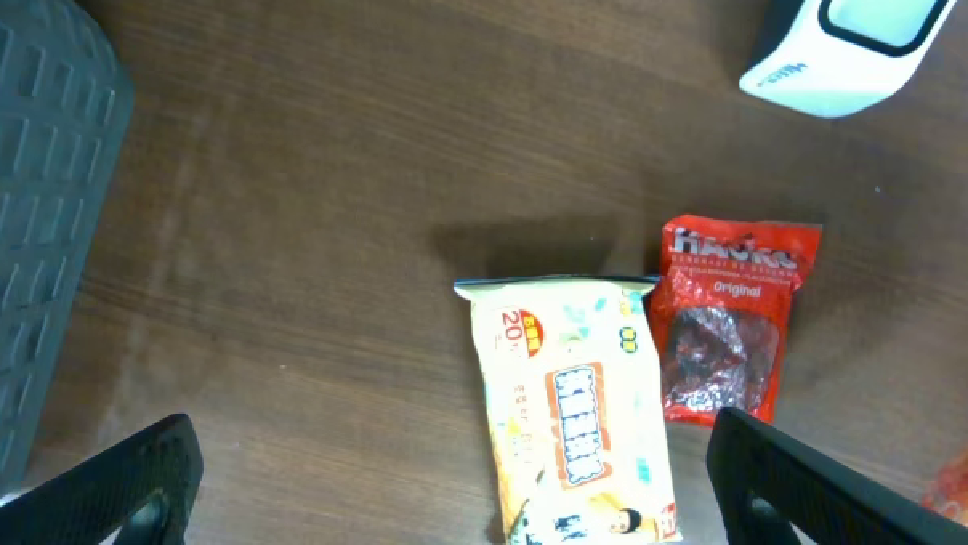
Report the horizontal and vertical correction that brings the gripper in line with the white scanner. 24.9 centimetres to the right, then 6.6 centimetres up
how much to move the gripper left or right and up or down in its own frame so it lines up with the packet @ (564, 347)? 7.1 centimetres to the right, then 13.1 centimetres down
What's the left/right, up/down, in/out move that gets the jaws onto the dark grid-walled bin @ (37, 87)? 19.3 centimetres to the left, then 3.8 centimetres up, then 17.6 centimetres forward
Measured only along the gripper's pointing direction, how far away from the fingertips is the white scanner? about 28.8 centimetres
